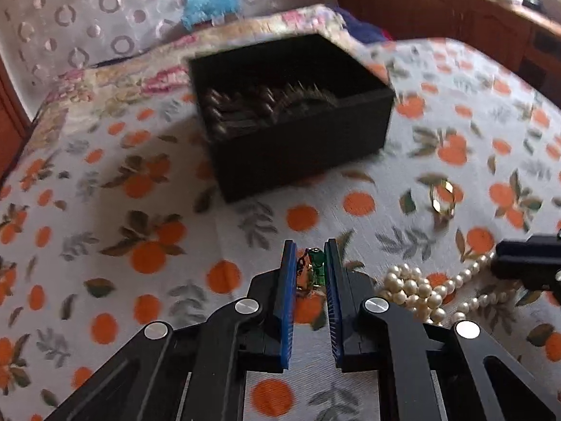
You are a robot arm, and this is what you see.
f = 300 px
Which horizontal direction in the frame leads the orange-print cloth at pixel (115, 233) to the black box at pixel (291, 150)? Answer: right
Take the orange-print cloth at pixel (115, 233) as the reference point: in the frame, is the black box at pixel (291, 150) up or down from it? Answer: up
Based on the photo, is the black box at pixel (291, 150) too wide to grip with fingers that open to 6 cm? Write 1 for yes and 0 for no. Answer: 1
